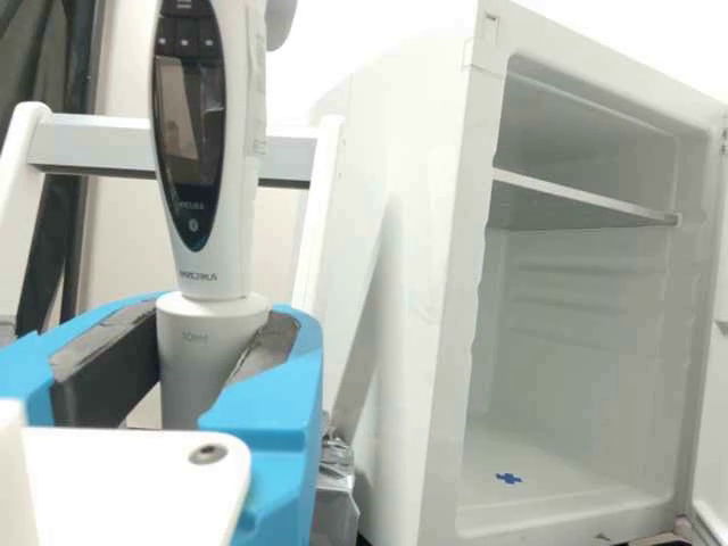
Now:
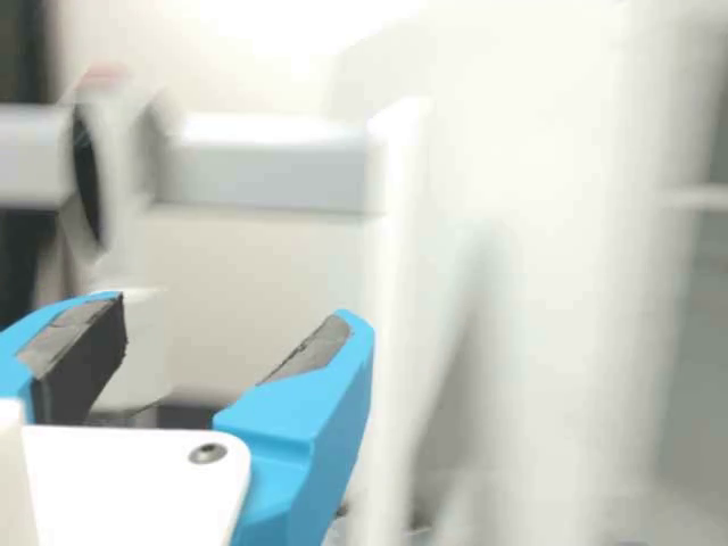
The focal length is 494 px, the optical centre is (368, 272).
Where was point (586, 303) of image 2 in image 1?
[434, 236]
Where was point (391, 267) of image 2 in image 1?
[314, 213]
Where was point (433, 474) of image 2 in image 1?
[353, 401]
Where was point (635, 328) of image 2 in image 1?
[459, 248]
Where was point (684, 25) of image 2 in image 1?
[480, 70]
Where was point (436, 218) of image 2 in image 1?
[361, 208]
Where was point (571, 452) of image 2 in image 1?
[426, 338]
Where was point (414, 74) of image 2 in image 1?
[353, 114]
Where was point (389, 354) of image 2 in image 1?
[308, 267]
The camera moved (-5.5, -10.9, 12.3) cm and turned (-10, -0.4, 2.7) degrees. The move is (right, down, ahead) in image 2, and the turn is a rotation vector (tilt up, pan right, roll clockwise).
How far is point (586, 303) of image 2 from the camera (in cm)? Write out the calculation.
Same point in image 1: (434, 236)
Lens distortion: small
Corrected for the turn = (434, 236) rotated by (10, 0.4, -2.7) degrees = (436, 144)
Shift in y = 144 - 303 = -159 px
Pixels from centre = 144 - 272 = -128 px
Depth = (focal length * move down - pixels from centre * move ahead) / shift = (494 * (-10.9) - (-128) * 12.3) / (-159) = (-5384.6 - (-1574.4)) / (-159) = -3810.2 / (-159) = 24.0 cm
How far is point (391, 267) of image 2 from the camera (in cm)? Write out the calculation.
Same point in image 1: (314, 213)
Lens distortion: small
Corrected for the turn = (314, 213) rotated by (10, 0.4, -2.7) degrees = (311, 126)
Shift in y = 126 - 267 = -141 px
Pixels from centre = 126 - 272 = -146 px
Depth = (focal length * move down - pixels from centre * move ahead) / shift = (494 * (-10.9) - (-146) * 12.3) / (-141) = (-5384.6 - (-1795.8)) / (-141) = -3588.8 / (-141) = 25.5 cm
